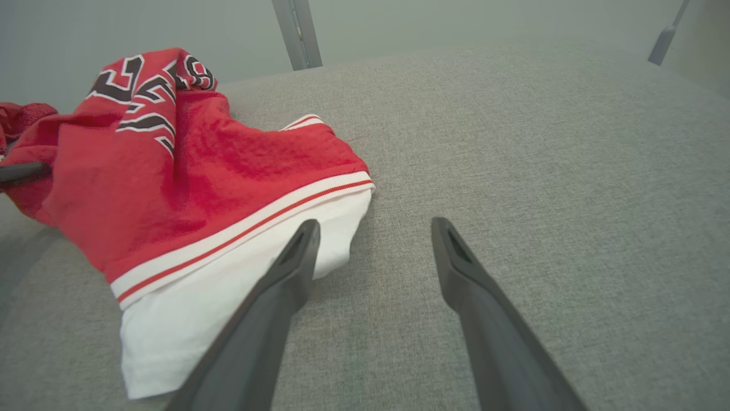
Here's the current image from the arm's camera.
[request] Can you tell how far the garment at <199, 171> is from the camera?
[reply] The garment at <199, 171> has a depth from the camera of 194 mm.
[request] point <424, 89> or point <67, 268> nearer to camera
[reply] Depth-wise, of point <424, 89> and point <67, 268>, the nearer is point <67, 268>.
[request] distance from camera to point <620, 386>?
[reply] The camera's distance to point <620, 386> comes out to 119 mm.
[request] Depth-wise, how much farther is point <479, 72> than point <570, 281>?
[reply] Measured from the camera, point <479, 72> sits behind point <570, 281> by 160 mm.
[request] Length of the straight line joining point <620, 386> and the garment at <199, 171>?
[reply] The 3D distance between point <620, 386> and the garment at <199, 171> comes to 261 mm.
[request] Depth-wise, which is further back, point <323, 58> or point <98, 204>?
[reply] Between point <98, 204> and point <323, 58>, the one that lies farther from the camera is point <323, 58>.
